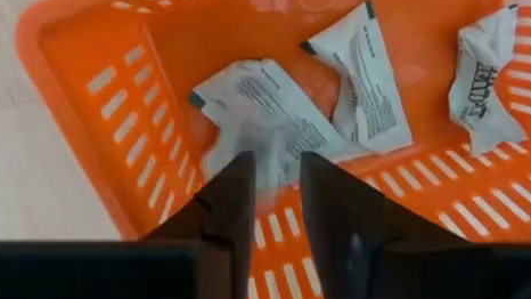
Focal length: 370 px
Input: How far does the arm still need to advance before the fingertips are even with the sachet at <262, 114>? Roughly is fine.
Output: I'd say 0.03 m.
